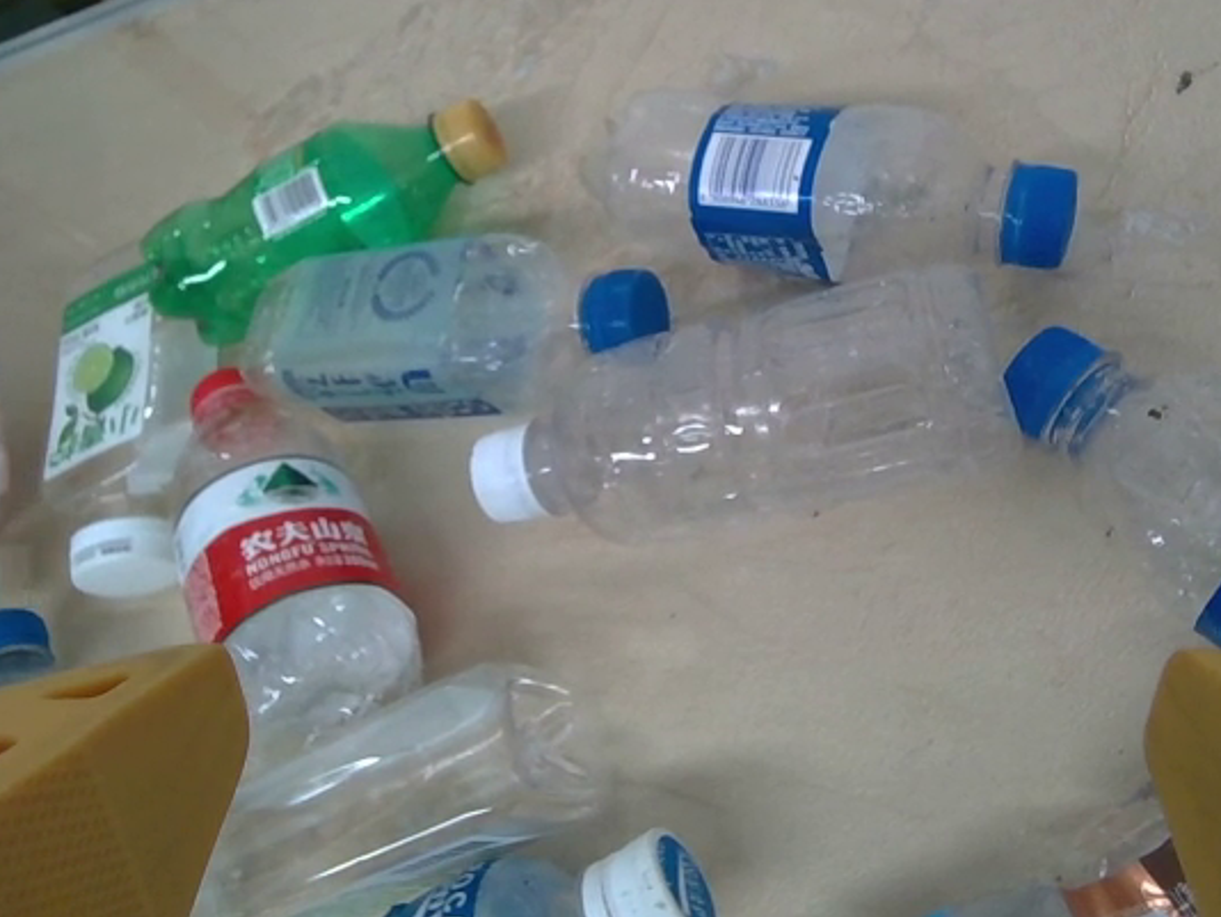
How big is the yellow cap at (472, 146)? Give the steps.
Actual size ≈ 3.1 cm
Endpoints: (452, 105), (487, 175)
Apparent size = √((487 - 452)² + (175 - 105)²) = 78 px
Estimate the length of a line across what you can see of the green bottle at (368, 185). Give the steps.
Actual size ≈ 16.7 cm
Endpoints: (153, 305), (489, 118)
Apparent size = √((489 - 153)² + (305 - 118)²) = 385 px
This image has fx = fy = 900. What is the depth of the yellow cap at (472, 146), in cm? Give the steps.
Distance from the camera = focal length × actual size / apparent size = 900 × 3.1 / 78 = 35.8 cm
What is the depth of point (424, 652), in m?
0.32
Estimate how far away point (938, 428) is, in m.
0.23
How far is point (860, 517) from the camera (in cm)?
27.8
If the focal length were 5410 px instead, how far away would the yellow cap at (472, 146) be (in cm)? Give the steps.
Distance from the camera = focal length × actual size / apparent size = 5410 × 3.1 / 78 = 215.0 cm
